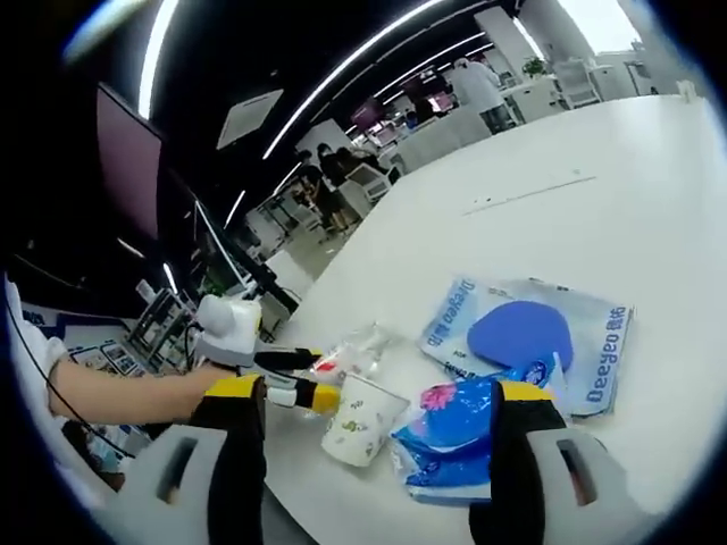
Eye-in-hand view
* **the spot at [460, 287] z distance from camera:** 0.27 m
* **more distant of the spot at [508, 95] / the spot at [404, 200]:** the spot at [508, 95]
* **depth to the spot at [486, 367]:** 0.19 m
